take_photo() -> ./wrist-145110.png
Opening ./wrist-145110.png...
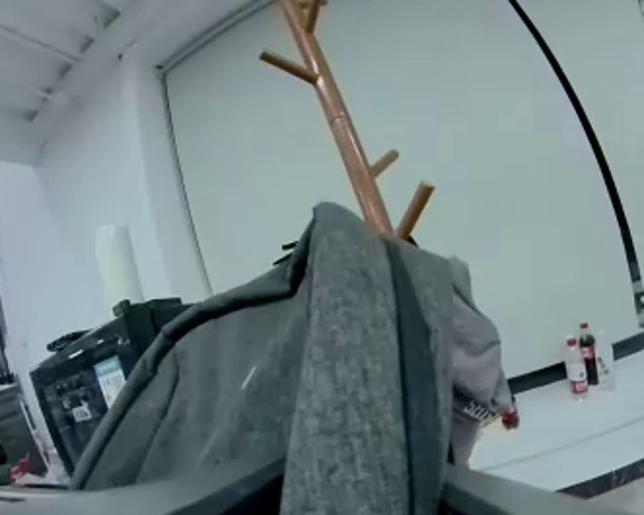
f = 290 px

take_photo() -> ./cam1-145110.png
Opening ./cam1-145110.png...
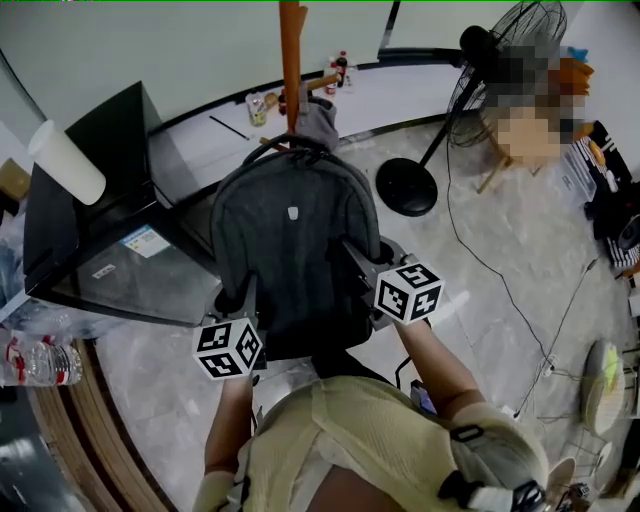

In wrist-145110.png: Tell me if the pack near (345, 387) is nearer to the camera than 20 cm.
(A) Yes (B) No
(A)
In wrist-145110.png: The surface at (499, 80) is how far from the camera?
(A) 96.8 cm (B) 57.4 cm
(A)
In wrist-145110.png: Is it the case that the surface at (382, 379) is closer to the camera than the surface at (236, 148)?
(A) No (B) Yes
(B)
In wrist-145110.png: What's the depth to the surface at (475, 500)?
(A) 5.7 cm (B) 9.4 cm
(A)
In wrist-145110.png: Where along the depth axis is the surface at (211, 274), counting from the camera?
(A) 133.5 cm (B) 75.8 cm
(A)
